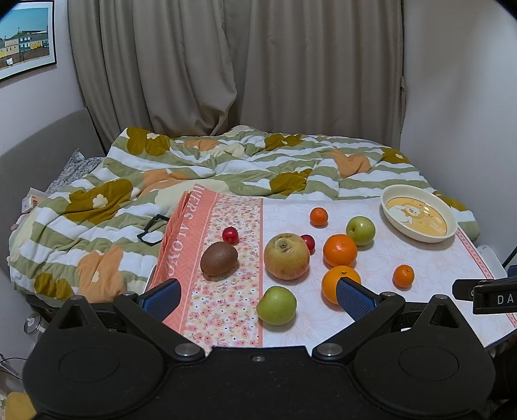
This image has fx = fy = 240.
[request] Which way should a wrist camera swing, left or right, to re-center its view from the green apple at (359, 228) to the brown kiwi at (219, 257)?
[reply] Left
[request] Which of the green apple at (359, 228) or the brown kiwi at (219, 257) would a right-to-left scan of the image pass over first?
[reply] The green apple
